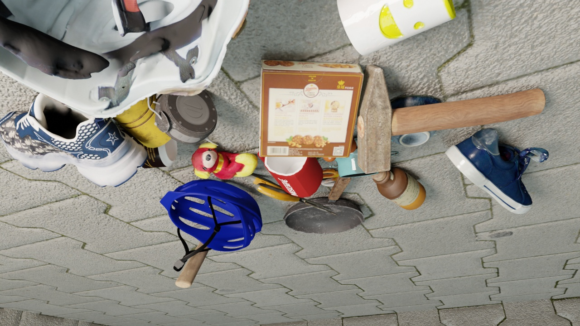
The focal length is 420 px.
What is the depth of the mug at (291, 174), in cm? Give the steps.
Edges: (265, 168), (322, 168)
Actual size across the line of sight ≈ 10.7 cm
Size in pixels = 322 - 265 = 57 px
Depth = focal length * actual size / size in pixels = 420 * 10.7 / 57 = 78.8 cm
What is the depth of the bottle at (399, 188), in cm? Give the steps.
Edges: (376, 173), (420, 206)
Actual size across the line of sight ≈ 11.5 cm
Size in pixels = sqrt((420 - 376)^2 + (206 - 173)^2) = 55 px
Depth = focal length * actual size / size in pixels = 420 * 11.5 / 55 = 87.8 cm
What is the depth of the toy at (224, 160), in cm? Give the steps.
Edges: (191, 159), (257, 162)
Actual size across the line of sight ≈ 12.8 cm
Size in pixels = sqrt((257 - 191)^2 + (162 - 159)^2) = 66 px
Depth = focal length * actual size / size in pixels = 420 * 12.8 / 66 = 81.5 cm
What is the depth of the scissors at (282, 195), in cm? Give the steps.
Edges: (250, 174), (334, 214)
Actual size across the line of sight ≈ 19.7 cm
Size in pixels = sqrt((334 - 250)^2 + (214 - 174)^2) = 93 px
Depth = focal length * actual size / size in pixels = 420 * 19.7 / 93 = 89.0 cm
